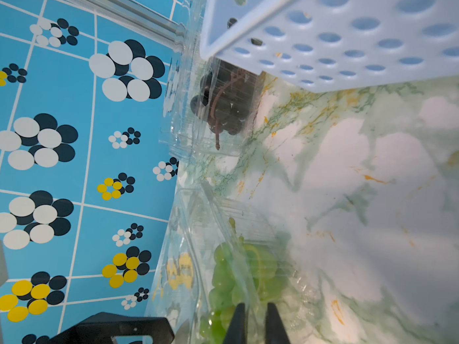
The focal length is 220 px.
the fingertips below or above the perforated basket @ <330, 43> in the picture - below
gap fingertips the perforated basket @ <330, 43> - 0.110 m
